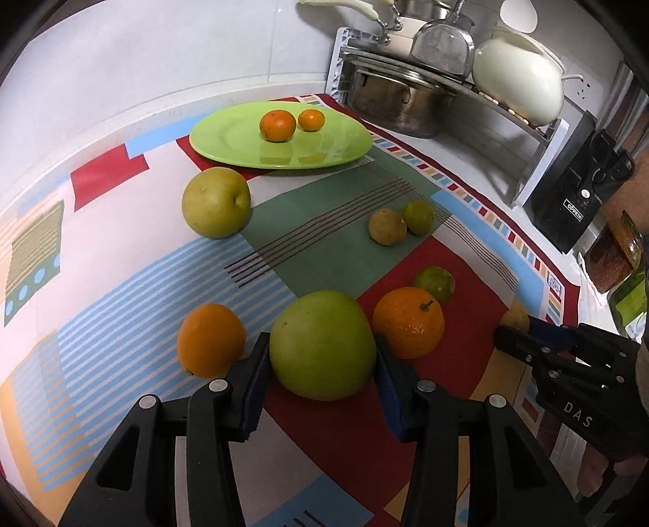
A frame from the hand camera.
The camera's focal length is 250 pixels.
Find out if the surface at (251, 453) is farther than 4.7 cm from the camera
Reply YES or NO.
YES
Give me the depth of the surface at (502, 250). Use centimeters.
Looking through the camera, the surface at (502, 250) is about 21.7 cm away.
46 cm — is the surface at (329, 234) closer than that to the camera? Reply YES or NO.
YES
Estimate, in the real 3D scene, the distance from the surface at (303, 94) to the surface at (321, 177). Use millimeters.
Straight-line distance, the surface at (303, 94) to the surface at (321, 177): 276 mm.
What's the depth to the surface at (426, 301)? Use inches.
From where the picture was taken, the surface at (426, 301) is about 4.7 in away.
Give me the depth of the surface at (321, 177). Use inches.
The depth of the surface at (321, 177) is 9.0 in.
